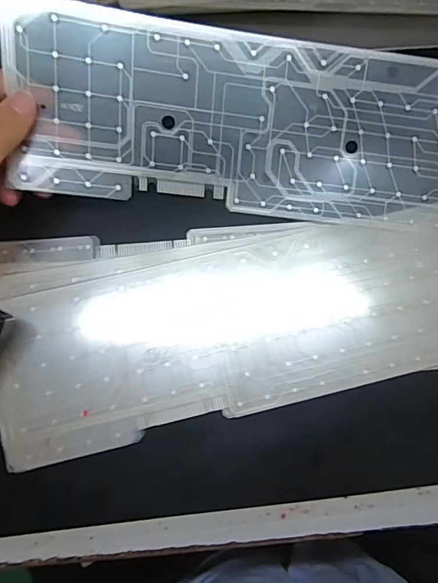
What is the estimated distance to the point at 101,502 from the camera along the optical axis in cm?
28.8

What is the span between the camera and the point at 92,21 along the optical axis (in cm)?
29.8

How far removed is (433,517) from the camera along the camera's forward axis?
275 mm

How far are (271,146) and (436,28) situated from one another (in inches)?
6.84

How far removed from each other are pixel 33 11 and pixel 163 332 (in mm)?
206

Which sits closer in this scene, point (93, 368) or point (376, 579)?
point (93, 368)

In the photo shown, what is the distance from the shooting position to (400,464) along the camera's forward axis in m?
0.29

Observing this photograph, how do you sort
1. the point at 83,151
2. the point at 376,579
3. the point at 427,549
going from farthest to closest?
1. the point at 427,549
2. the point at 376,579
3. the point at 83,151

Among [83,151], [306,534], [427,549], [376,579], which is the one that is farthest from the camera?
[427,549]

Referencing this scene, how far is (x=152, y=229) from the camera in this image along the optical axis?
32.9cm

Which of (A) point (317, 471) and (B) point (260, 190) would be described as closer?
(A) point (317, 471)

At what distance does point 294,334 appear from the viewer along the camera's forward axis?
303mm

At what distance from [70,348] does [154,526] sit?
12.7 centimetres

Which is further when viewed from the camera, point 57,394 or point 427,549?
point 427,549

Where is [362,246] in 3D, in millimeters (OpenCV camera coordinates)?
(101, -31, 310)

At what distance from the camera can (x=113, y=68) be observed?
0.30m

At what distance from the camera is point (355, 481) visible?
0.934ft

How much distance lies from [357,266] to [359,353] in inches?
2.39

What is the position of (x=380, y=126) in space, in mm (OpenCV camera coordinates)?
(111, -112, 306)

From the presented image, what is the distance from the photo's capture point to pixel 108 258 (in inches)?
13.01

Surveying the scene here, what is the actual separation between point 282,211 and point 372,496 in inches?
7.99

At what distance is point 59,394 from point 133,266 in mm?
97

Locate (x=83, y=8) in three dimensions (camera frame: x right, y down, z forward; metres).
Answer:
(-0.080, -0.171, 0.299)
